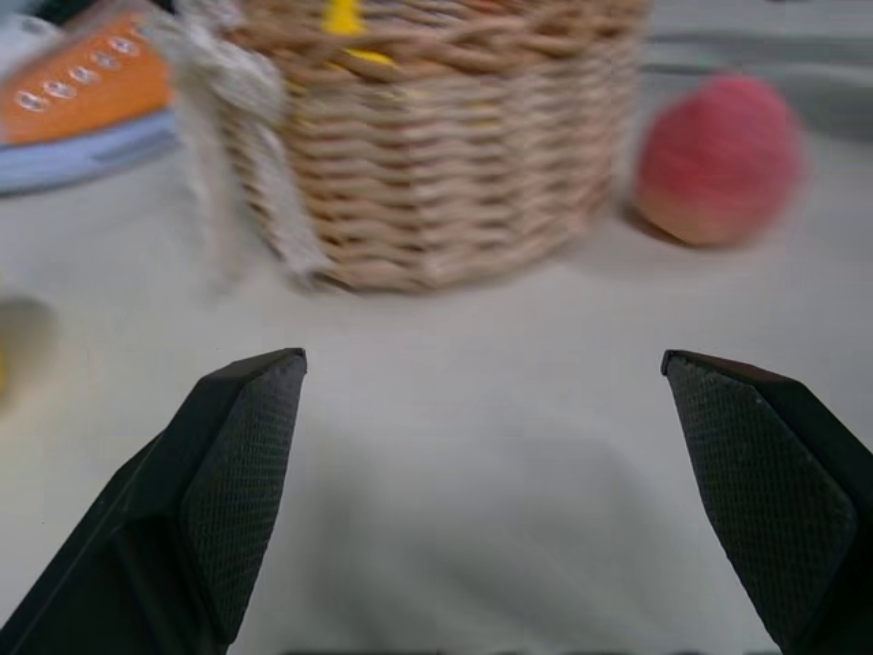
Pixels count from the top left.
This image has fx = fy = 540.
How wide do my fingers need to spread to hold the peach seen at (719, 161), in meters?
That'd be about 0.066 meters.
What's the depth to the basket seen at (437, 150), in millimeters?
About 187 millimeters.
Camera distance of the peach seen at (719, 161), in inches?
Looks like 8.4 inches.
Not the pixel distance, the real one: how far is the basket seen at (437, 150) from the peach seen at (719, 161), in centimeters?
Just about 11.6 centimeters.
